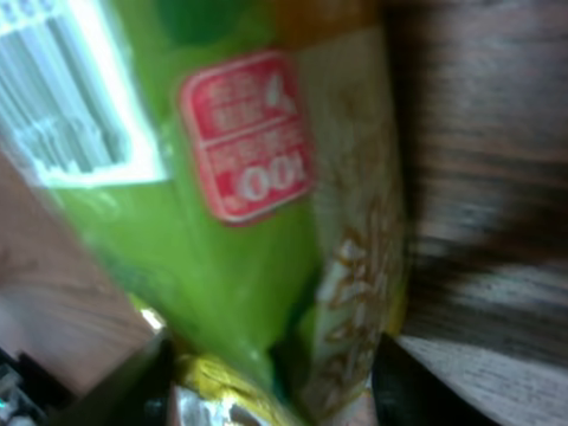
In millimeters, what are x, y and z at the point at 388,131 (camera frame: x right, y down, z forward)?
(20, -15, 72)

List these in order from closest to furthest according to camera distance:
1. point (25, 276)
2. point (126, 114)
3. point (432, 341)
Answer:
point (126, 114)
point (432, 341)
point (25, 276)

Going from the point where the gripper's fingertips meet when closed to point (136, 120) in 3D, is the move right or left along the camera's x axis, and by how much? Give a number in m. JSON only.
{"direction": "left", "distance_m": 0.016}

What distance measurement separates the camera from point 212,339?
0.067 meters

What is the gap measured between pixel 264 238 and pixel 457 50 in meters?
0.045

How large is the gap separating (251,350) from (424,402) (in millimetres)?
29

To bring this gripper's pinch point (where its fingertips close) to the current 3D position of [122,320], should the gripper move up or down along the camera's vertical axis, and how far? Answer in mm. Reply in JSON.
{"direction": "down", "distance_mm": 27}

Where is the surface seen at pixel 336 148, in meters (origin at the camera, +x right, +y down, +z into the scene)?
(0.008, -0.010, 0.062)

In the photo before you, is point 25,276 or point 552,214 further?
point 25,276

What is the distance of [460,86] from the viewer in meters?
0.067

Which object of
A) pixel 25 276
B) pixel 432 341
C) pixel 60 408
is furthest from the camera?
pixel 60 408

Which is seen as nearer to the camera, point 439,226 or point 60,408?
point 439,226

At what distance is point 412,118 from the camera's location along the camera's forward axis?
7.5 cm

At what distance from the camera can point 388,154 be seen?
0.073m

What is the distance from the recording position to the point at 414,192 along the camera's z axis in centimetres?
8.2

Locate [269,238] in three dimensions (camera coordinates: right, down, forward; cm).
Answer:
(-0.2, 0.4, 5.9)

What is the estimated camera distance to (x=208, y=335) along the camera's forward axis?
0.067m

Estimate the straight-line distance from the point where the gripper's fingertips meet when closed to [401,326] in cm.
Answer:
3.4

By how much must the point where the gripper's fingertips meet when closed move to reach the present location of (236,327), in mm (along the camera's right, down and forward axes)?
(-5, -16, -33)

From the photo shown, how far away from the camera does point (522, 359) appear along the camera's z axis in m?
0.086

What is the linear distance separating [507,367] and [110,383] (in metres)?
0.085

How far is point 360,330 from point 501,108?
48 mm

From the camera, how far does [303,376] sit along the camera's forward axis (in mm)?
70

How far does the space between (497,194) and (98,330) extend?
253mm

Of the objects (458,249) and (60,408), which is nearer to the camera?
(458,249)

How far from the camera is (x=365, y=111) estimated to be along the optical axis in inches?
2.60
